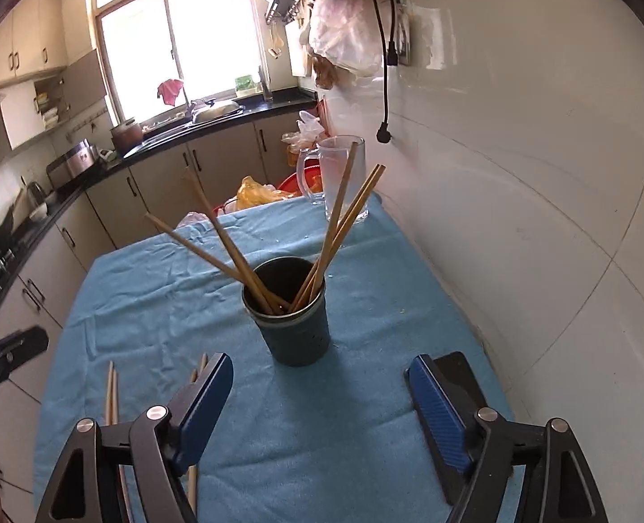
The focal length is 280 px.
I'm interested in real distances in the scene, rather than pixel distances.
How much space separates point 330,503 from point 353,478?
0.03 meters

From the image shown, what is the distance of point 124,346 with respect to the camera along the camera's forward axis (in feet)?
1.09

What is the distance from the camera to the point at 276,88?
1573 millimetres

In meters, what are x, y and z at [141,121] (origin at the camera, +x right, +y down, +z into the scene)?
(-1.317, -1.067, 1.521)

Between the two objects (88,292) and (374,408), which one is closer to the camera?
(374,408)

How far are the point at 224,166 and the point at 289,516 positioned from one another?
4.919 ft

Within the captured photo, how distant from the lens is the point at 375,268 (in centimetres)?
40.7

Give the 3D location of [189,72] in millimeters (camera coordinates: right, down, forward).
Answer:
(-899, -1324, 1404)

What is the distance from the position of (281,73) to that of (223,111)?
1.709ft

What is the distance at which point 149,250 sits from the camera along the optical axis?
1.702 ft

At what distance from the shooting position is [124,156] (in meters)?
1.29

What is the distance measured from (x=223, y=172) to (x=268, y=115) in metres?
0.39

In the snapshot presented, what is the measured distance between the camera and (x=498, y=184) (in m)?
0.34

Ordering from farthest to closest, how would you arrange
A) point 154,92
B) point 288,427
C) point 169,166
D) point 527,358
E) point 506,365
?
1. point 154,92
2. point 169,166
3. point 506,365
4. point 527,358
5. point 288,427

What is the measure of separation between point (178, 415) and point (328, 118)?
1.30 m

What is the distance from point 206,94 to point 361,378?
78.66 inches

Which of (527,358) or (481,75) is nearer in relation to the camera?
(481,75)

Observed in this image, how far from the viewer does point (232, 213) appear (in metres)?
0.58

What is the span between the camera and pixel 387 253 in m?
0.43

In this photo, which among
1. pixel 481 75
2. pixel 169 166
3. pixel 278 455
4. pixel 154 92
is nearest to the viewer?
pixel 278 455

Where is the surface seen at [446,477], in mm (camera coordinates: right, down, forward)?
(118, 197, 177)

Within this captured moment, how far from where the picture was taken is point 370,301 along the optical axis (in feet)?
1.18

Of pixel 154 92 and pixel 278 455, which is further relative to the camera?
pixel 154 92
